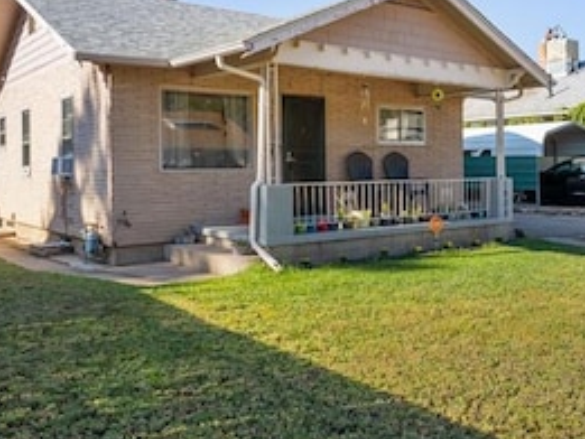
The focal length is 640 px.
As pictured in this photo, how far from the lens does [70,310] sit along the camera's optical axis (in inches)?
270

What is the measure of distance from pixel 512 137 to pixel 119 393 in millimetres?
17455

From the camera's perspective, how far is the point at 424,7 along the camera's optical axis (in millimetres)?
10396

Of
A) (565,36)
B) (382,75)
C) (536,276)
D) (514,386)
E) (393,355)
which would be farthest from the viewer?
(565,36)

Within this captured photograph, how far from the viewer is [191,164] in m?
10.6

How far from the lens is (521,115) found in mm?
23405

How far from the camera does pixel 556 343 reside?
515 cm

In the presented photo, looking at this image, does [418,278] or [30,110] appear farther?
[30,110]

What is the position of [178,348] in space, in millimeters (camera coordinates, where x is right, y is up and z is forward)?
(-881, -1016, 5340)

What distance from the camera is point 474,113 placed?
24.6 meters

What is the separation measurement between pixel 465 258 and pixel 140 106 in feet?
18.0

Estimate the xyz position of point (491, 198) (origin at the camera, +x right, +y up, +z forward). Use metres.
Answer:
(3.74, 0.41, 11.57)

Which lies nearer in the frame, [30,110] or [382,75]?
[382,75]

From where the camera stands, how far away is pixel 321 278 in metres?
8.11

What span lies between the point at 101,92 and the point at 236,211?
278 cm

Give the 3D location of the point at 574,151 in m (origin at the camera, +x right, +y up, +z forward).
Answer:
(9.77, 2.37, 21.03)

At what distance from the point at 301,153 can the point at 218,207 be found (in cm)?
173

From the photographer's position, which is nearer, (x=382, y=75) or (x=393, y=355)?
(x=393, y=355)

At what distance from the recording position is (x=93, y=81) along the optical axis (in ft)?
34.1

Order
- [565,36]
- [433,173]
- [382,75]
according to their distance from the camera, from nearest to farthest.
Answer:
[382,75], [433,173], [565,36]

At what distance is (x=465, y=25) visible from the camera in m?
10.8

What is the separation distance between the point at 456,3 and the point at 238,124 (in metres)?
4.12

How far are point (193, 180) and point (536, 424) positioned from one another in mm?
7746
